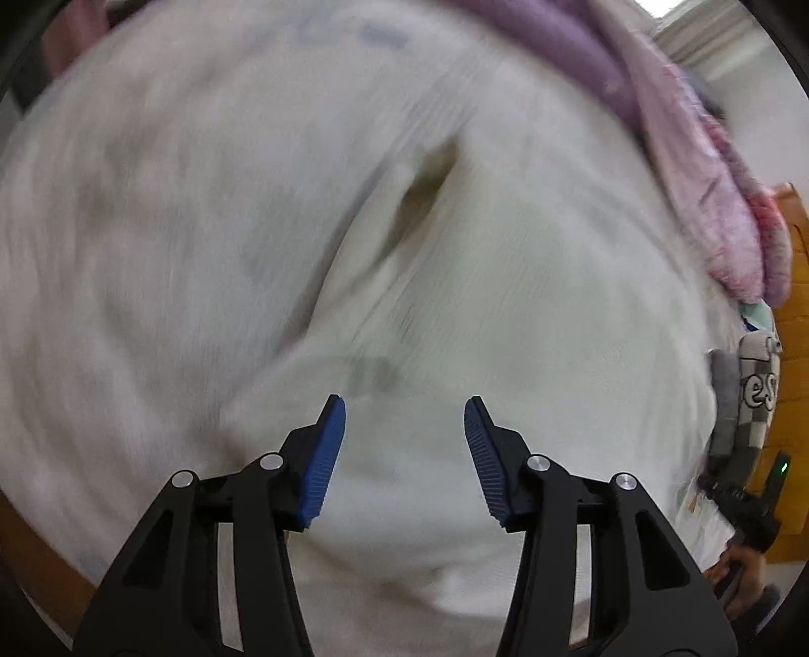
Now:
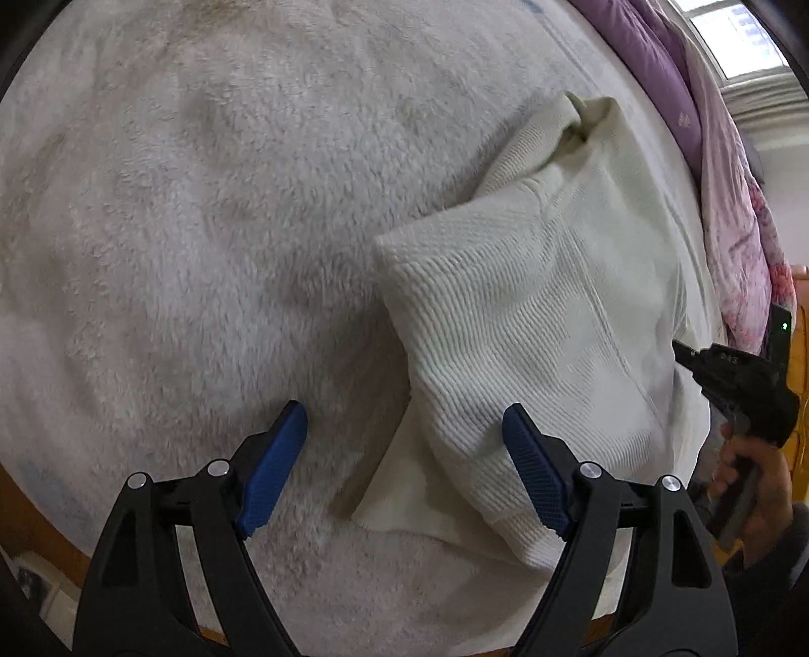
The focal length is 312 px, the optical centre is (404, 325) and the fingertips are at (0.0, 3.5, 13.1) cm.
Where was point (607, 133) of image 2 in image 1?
[453, 186]
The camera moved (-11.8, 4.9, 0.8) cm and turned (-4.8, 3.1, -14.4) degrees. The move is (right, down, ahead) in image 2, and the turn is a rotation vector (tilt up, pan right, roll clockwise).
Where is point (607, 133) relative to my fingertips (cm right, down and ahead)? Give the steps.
Match in image 1: (453, 186)
Lens distortion: too large to triangulate
Depth by eye ≈ 14.6 cm
Right of the camera ≈ 13.7 cm
Down from the camera ≈ -13.0 cm
Offset = (right, down, depth) - fingertips = (13.7, -13.0, 14.6) - (0.0, 3.5, 13.1) = (13.7, -16.5, 1.5) cm
If I closed now, would that point be between the fingertips? no
